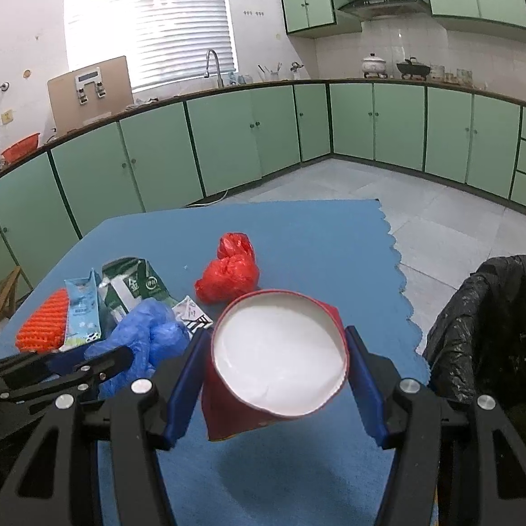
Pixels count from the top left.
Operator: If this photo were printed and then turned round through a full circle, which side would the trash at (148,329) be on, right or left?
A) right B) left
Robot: B)
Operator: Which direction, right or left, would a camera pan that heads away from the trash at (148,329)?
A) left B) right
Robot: B)
